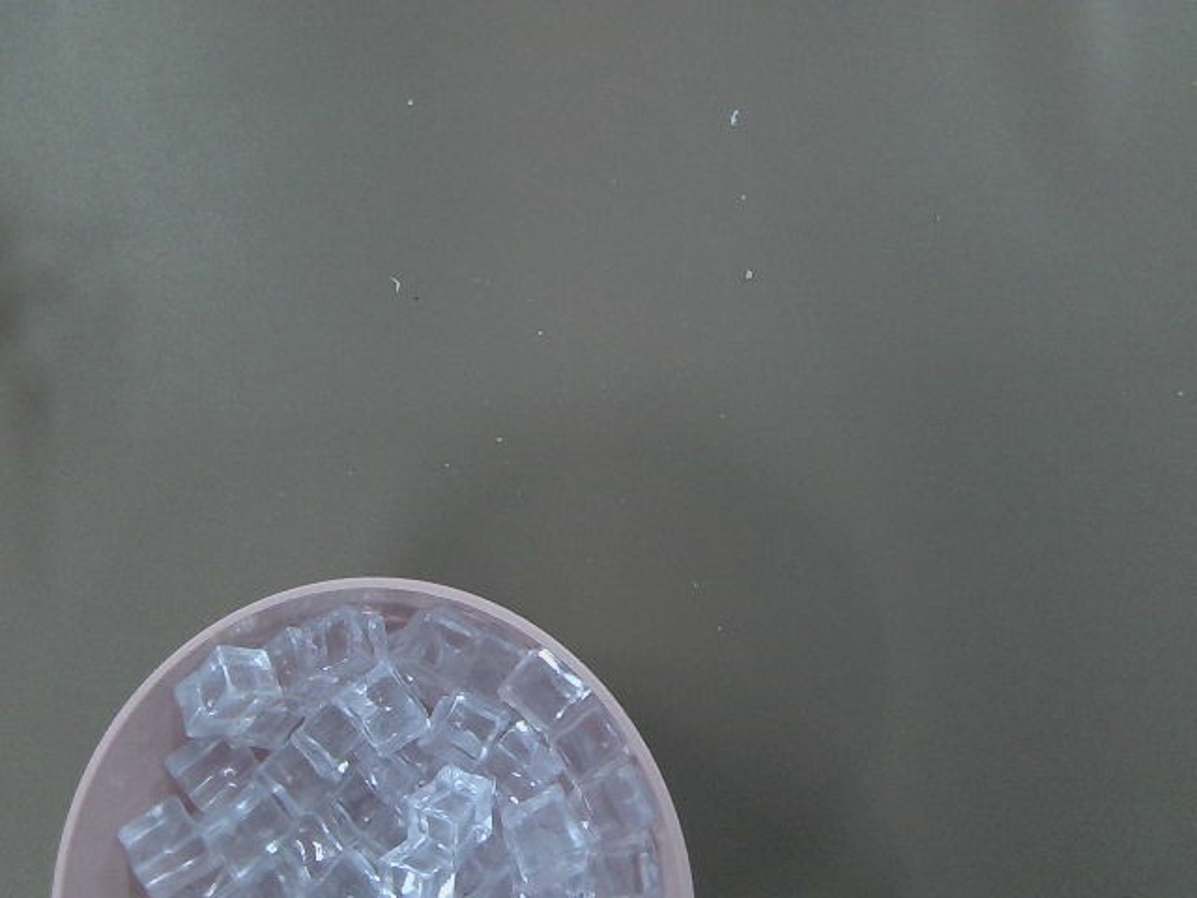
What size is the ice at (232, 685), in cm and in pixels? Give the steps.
Physical size ≈ 3.5 cm
Edges: (185, 731), (266, 654)
Apparent size = sqrt((266 - 185)^2 + (731 - 654)^2) = 112 px
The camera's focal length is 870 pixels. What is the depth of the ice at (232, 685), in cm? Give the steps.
Depth = focal length * physical size / apparent size = 870 * 3.5 / 112 = 27.2 cm
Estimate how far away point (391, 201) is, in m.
0.39
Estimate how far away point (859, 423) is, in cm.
35.6
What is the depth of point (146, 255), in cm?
40.3
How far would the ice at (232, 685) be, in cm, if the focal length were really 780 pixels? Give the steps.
Depth = focal length * physical size / apparent size = 780 * 3.5 / 112 = 24.4 cm
